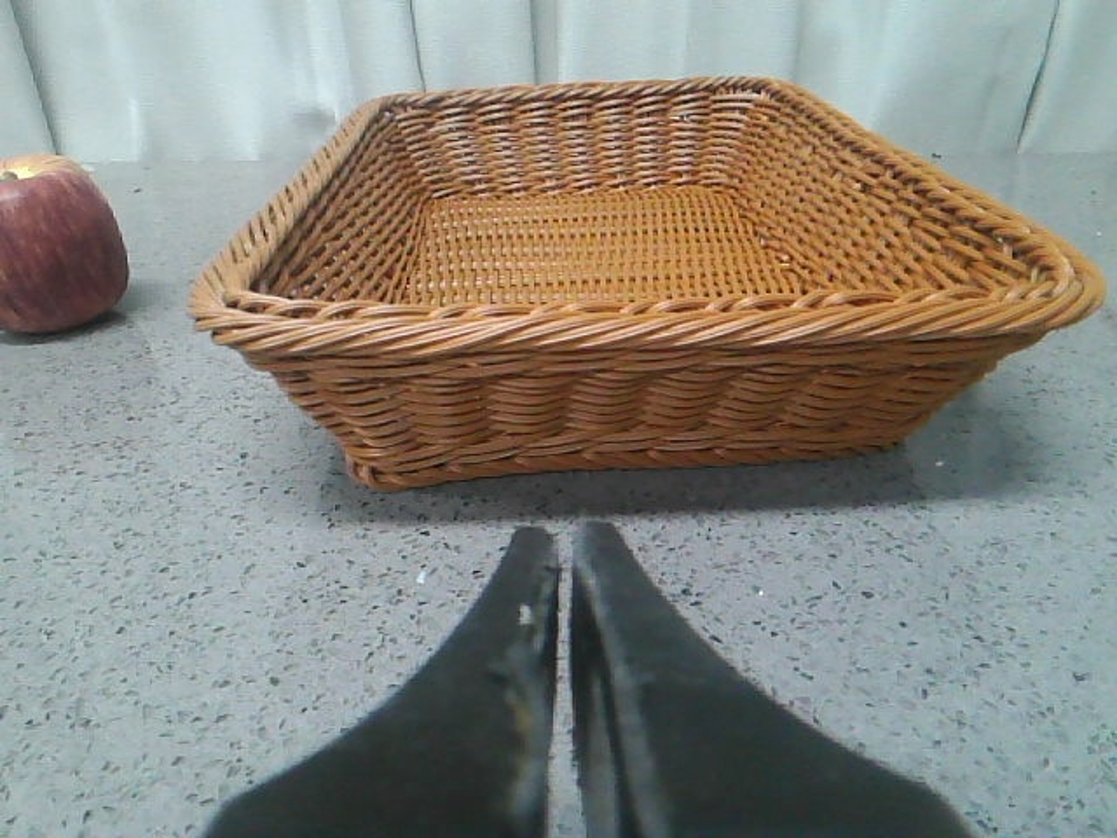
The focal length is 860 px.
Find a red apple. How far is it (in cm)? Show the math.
Position in the image: (56, 241)
Endpoints: (64, 159), (64, 330)
Size in pixels = 330 − 159 = 171 px
Physical size ≈ 7.0 cm
Depth = focal length × physical size ÷ size in pixels = 860 × 7.0 ÷ 171 = 35.2 cm
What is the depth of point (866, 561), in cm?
22.8
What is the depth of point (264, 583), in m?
0.226
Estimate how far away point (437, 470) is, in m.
0.255
